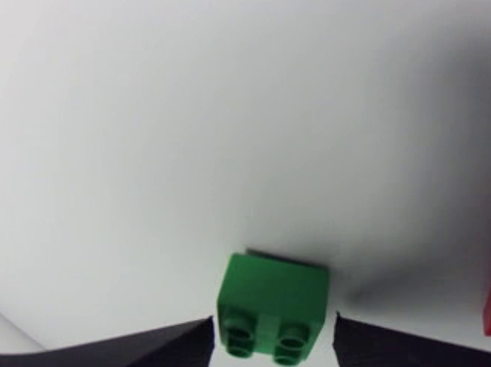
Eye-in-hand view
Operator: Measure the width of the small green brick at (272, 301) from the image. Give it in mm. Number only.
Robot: 32
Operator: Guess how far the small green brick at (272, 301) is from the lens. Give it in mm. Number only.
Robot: 99
